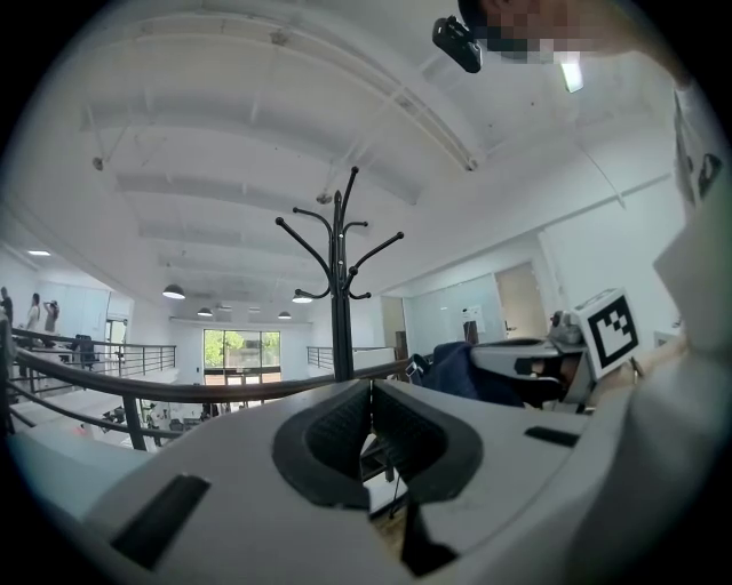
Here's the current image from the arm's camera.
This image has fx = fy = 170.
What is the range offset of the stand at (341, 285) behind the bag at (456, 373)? It's 0.30 m deeper.
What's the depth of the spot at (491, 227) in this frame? Somewhere near 1.87 m.
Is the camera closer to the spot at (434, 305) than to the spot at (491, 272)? no
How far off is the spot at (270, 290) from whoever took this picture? It's about 5.24 m away.
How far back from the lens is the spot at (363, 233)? About 3.82 m.
